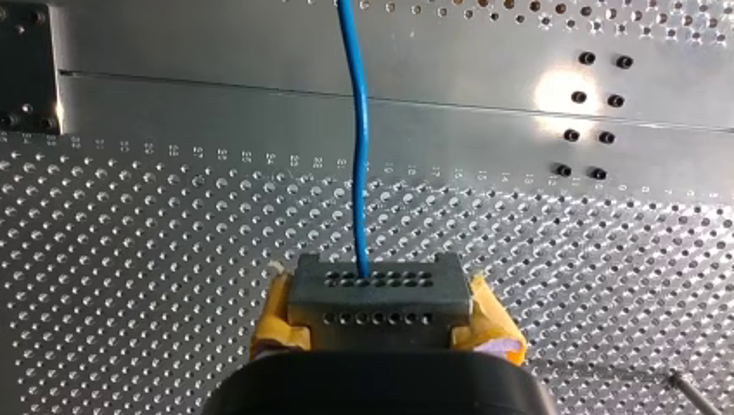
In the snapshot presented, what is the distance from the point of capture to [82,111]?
42.5 centimetres

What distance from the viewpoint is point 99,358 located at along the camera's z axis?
494mm

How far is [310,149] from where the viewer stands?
435 mm

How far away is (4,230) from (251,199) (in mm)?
218

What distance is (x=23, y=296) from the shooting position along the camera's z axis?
479 millimetres

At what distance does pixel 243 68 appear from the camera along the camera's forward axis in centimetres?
41.5

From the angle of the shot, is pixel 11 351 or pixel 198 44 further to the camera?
pixel 11 351

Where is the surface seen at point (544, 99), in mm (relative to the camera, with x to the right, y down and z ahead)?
(142, -99, 423)

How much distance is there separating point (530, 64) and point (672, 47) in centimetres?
11.1

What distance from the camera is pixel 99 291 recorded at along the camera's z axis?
1.561 ft

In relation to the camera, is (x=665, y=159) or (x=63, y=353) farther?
(x=63, y=353)

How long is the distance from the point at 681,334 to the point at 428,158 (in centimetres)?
29.7

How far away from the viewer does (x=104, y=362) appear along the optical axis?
0.496 m

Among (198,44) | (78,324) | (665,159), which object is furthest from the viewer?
(78,324)

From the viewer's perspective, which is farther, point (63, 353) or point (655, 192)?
point (63, 353)

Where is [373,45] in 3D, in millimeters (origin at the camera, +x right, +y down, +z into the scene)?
(3, -139, 410)

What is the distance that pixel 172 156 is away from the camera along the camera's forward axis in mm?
436

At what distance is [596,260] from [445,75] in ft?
0.699

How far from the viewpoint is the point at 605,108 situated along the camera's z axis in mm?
426

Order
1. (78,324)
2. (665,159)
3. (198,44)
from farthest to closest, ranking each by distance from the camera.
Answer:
(78,324) > (665,159) > (198,44)

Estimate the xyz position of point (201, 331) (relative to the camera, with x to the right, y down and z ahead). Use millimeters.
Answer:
(-157, 102, 488)

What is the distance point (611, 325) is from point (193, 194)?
39.7cm

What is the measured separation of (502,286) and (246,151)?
25.6 centimetres
